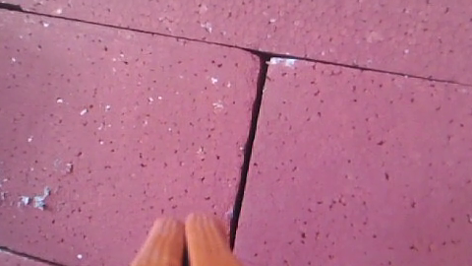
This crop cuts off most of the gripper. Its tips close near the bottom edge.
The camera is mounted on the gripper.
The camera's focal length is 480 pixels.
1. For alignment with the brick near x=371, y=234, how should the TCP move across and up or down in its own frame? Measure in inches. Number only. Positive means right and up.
3.1, -1.7
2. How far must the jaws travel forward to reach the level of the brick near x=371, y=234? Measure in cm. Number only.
7.4
